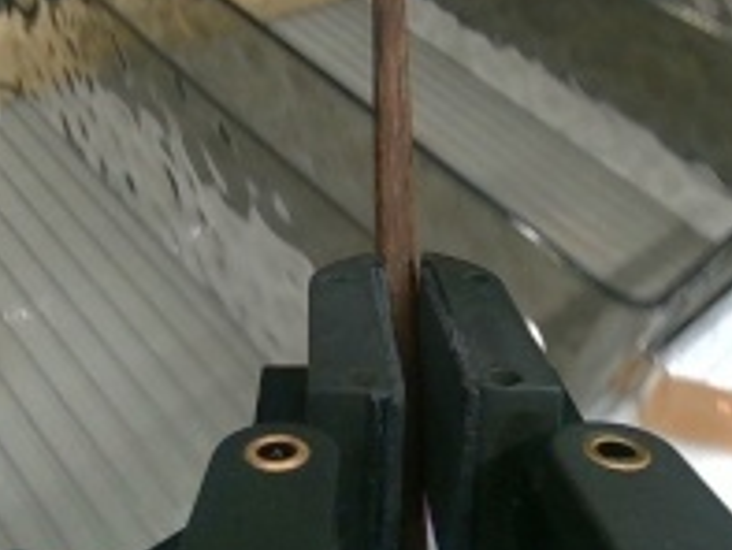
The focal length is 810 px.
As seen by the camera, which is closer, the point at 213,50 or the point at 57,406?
the point at 57,406

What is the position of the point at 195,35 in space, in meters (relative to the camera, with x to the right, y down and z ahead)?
(-0.059, -0.082, 0.272)

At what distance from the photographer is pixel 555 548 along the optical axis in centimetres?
7.0

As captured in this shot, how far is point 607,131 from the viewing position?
35.9 cm

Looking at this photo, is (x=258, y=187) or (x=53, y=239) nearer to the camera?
(x=258, y=187)

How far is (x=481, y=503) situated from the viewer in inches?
3.09

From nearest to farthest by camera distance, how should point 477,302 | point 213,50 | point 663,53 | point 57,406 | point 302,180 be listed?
point 477,302
point 302,180
point 57,406
point 213,50
point 663,53

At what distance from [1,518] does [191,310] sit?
85mm

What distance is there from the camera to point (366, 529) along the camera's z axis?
7.8 cm

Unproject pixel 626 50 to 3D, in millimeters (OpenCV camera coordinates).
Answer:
(107, -93, 338)

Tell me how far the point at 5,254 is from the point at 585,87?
24.8 cm

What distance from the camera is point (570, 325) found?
20.0cm

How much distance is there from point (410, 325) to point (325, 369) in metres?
0.025

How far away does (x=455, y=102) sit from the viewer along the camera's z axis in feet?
1.214

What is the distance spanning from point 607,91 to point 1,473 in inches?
11.01

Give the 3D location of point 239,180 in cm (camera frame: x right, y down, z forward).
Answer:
(-3.5, -2.6, 22.3)

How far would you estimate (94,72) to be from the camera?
26.4 cm

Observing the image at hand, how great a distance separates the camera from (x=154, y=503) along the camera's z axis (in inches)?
8.36

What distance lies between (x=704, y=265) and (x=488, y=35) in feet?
0.694

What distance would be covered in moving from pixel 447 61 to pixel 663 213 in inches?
4.95

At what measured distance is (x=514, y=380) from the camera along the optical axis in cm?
8.0

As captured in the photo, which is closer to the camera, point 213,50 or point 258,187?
point 258,187

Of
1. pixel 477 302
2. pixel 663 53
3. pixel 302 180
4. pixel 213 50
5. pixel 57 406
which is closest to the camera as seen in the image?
pixel 477 302
